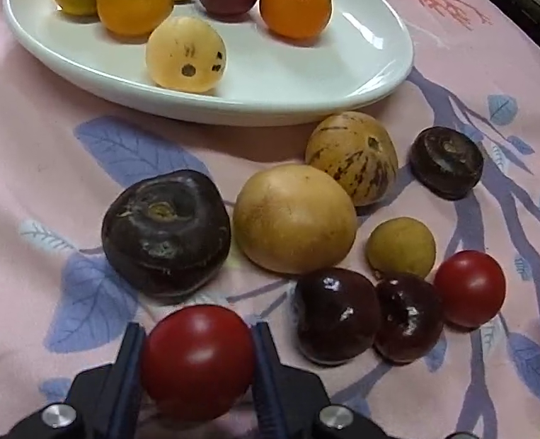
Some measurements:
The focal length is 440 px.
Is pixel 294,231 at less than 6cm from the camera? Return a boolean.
false

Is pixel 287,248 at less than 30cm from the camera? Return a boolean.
true

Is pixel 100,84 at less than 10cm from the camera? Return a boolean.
false

